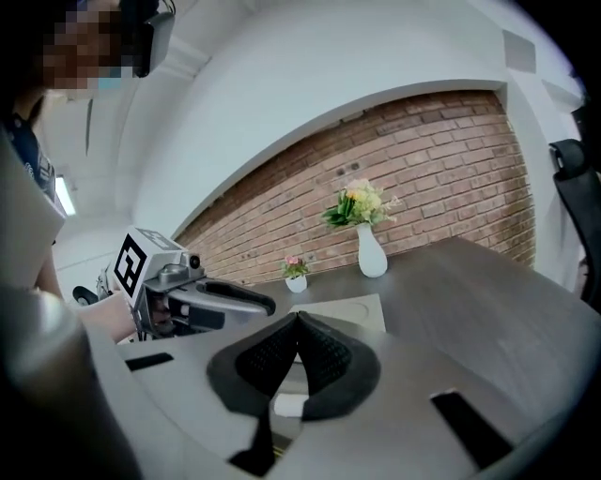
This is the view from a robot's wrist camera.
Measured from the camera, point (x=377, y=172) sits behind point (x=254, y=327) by 47.4 cm.
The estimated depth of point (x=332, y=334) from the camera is 7.2 cm.
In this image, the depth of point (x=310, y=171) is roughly 66.5 cm.
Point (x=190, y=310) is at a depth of 10.9 cm.
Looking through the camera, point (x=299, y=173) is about 68.9 cm away.
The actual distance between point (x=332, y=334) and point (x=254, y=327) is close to 4.8 cm.
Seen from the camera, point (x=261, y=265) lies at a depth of 91.6 cm.
